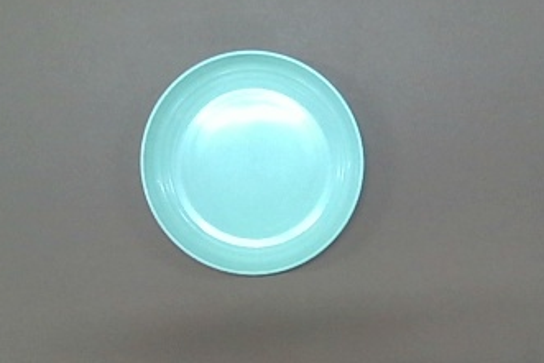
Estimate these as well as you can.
[request] Exceeds 10cm in width: the green plate?
[reply] yes
[request] Along the viewing direction, how far away is the green plate (cm)?
[reply] 58.5cm
